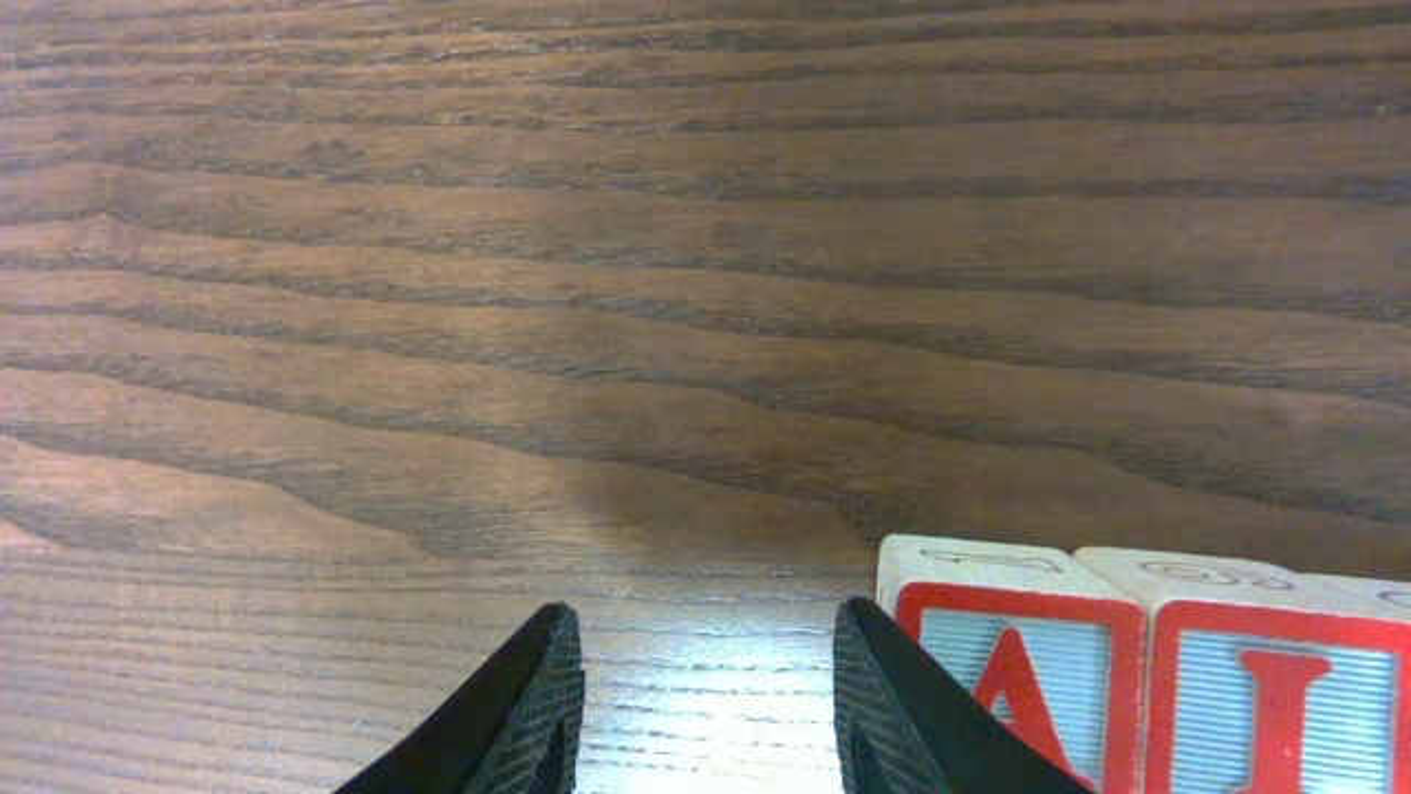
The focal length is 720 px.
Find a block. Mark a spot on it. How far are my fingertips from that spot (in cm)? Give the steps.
Where the fingertips would meet: pixel (697, 656), depth: about 9.5 cm
Block: pixel (1021, 620), depth: about 8.7 cm
Ahead = object depth - fingertip depth = 8.7 - 9.5 = -0.8 cm
Right of the fingertips: about 4.0 cm
Down from the fingertips: about -0.7 cm
Distance = sqrt(ahead^2 + right^2 + down^2) = sqrt((-0.8)^2 + 4.0^2 + (-0.7)^2) = 4.1 cm
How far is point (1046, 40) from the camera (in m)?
0.116
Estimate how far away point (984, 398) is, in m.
0.118
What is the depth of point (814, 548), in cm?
12.2
